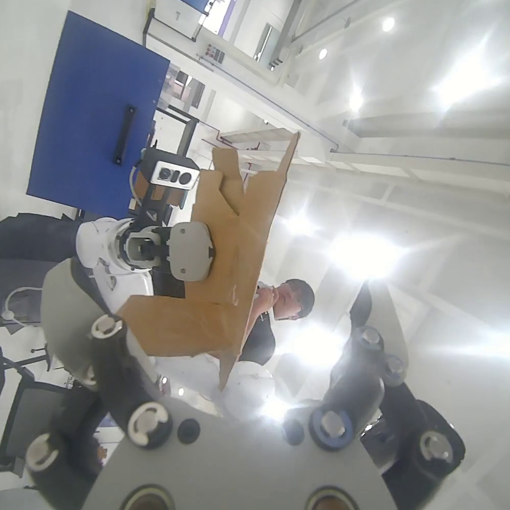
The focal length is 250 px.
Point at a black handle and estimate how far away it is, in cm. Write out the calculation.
Position in the image: (129, 115)
Edges: (116, 164), (132, 105)
Apparent size = sqrt((132 - 116)^2 + (164 - 105)^2) = 61 px
Physical size: about 13.8 cm
Distance from the camera = focal length * physical size / apparent size = 250 * 13.8 / 61 = 56.6 cm
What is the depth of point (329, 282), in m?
5.970
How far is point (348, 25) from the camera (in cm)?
454.8
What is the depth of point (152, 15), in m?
4.608
